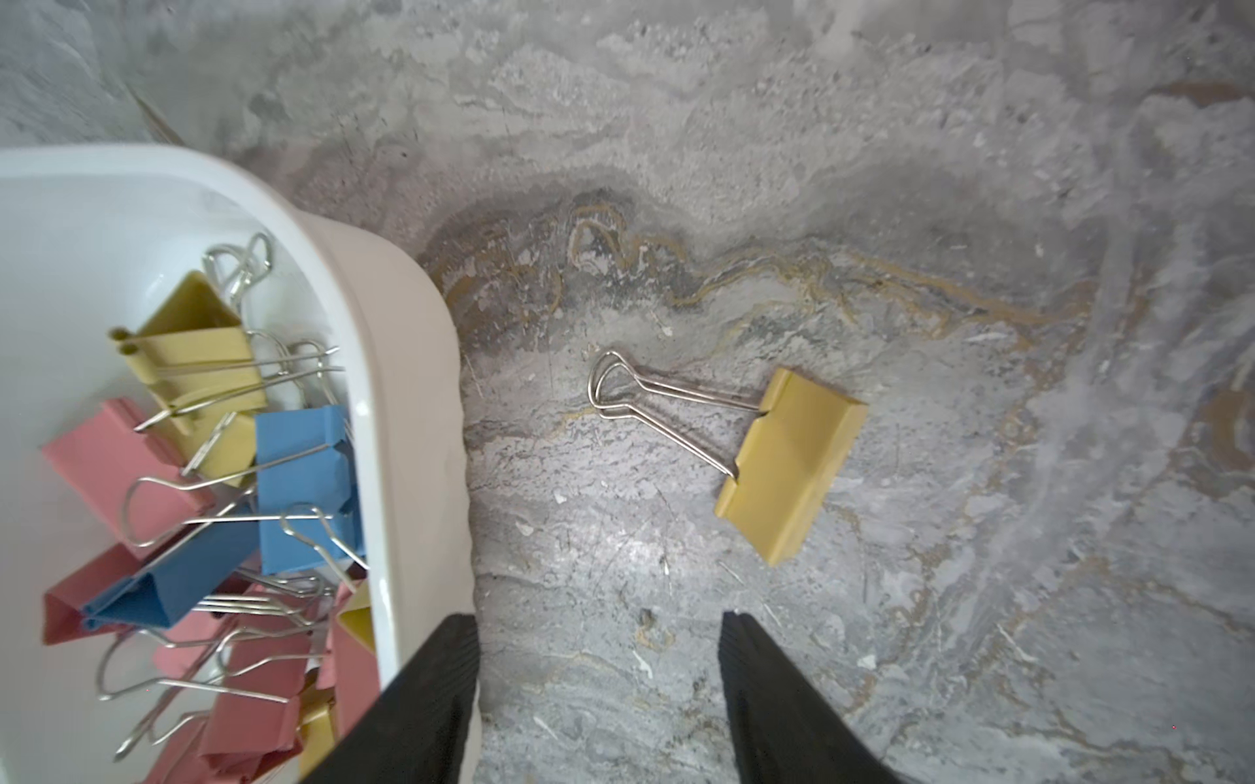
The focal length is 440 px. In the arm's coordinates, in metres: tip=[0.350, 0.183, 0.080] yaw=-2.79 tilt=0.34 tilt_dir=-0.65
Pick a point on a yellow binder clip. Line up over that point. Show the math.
Yellow binder clip: pixel (804, 431)
Where the gripper would land: (639, 501)
Offset right in the image: about 0.050 m
Offset up in the image: about 0.032 m
Image right, in the arm's axes = (cos(yaw), sin(yaw)) = (cos(-2.79), sin(-2.79)) = (-0.939, -0.344)
Image up, in the arm's axes = (-sin(yaw), cos(yaw)) = (0.344, -0.939)
Move = offset right * image right + offset up * image up = 0.050 * (-0.939, -0.344) + 0.032 * (0.344, -0.939) = (-0.036, -0.047) m
Goal = tip + move = (0.350, 0.183) + (-0.036, -0.047) = (0.314, 0.136) m
Length of the move = sqrt((-0.036)^2 + (-0.047)^2) = 0.059 m
Lined up before moving (within 0.02 m)? 0.059 >= 0.02, so no
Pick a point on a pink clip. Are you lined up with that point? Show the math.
Pink clip: pixel (102, 455)
Where the gripper would land: (639, 501)
Offset right in the image: about -0.184 m
Offset up in the image: about 0.015 m
Image right, in the arm's axes = (cos(yaw), sin(yaw)) = (cos(-2.79), sin(-2.79)) = (-0.939, -0.344)
Image up, in the arm's axes = (-sin(yaw), cos(yaw)) = (0.344, -0.939)
Move = offset right * image right + offset up * image up = -0.184 * (-0.939, -0.344) + 0.015 * (0.344, -0.939) = (0.178, 0.049) m
Goal = tip + move = (0.350, 0.183) + (0.178, 0.049) = (0.528, 0.232) m
Length of the move = sqrt(0.178^2 + 0.049^2) = 0.185 m
Lined up (within 0.02 m)? 0.185 >= 0.02, so no
